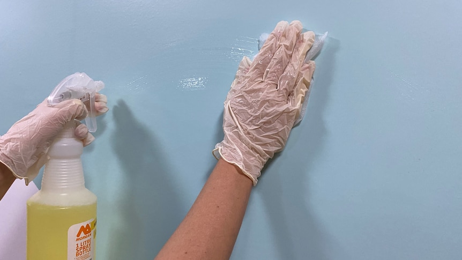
**Checking: how far is the bottle neck at [64, 163] from my camera right now?**
0.462 meters.

**Who is nearer to the camera, the point at [328, 142] or the white spray nozzle?**
The white spray nozzle.

**Say the depth of the point at [403, 79].**
0.573 meters.

**Tell me the distance between the disposable latex glove at [266, 99] and the bottle neck at [64, 163].**
0.282 meters.

**At what distance from the camera does the disposable latex glove at [266, 99] appear?**
0.554 meters.

**From the viewpoint of this shot, is the point at [302, 146] under 1 meter away? Write 1 for yes and 0 for no.**
1

**Find the distance between the point at [168, 120] and the camera.**
0.599 meters.

